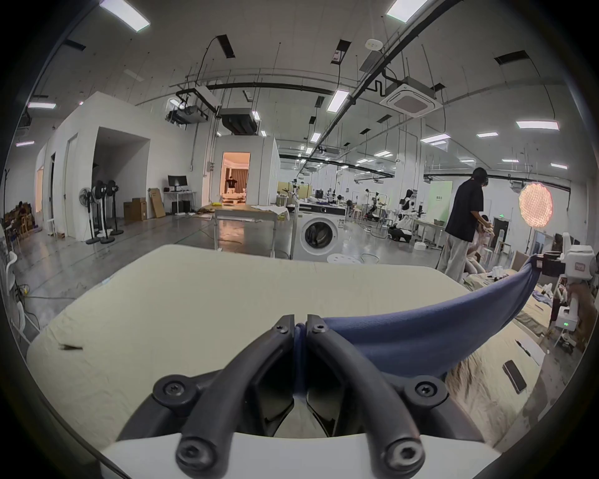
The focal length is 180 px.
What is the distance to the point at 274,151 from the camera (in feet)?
21.848

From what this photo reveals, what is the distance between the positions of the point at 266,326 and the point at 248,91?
8.231 meters

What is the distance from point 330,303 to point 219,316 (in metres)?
0.401

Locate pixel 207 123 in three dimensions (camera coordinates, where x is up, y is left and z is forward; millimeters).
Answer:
(4183, 3338, 4901)

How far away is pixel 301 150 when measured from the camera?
27.045ft

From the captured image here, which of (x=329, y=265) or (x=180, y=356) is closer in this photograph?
(x=180, y=356)

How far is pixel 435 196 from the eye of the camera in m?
4.508

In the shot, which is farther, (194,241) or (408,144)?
(408,144)

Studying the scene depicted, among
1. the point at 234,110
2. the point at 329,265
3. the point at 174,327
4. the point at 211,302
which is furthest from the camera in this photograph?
the point at 234,110

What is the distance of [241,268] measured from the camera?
831mm

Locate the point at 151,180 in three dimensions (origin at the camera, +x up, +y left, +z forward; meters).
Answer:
(1.716, 4.239, 3.696)

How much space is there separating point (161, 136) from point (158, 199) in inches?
76.34

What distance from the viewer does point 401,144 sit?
5.914m

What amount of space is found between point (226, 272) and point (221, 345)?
1.428ft

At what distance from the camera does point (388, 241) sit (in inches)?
176.56

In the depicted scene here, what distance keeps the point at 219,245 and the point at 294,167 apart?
243.62 inches

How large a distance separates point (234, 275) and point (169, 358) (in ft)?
1.577

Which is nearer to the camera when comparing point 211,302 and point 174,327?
point 174,327

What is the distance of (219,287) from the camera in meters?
0.643

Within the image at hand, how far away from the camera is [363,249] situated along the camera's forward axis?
11.377 feet

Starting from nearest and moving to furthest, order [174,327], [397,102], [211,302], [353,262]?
[174,327] → [211,302] → [353,262] → [397,102]

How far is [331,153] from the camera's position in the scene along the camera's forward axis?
776.2 cm

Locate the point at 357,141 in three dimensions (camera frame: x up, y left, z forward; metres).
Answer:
(5.198, -2.989, 8.053)
